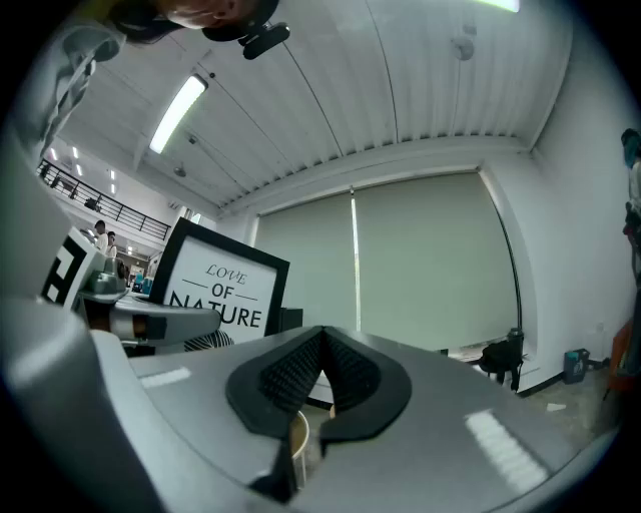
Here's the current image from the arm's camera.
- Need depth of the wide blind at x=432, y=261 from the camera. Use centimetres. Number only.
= 132.2
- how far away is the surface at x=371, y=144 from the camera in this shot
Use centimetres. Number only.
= 161.6
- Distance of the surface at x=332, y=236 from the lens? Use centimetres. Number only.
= 188.2
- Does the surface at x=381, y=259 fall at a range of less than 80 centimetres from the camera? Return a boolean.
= false
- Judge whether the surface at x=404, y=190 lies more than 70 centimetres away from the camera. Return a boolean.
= true
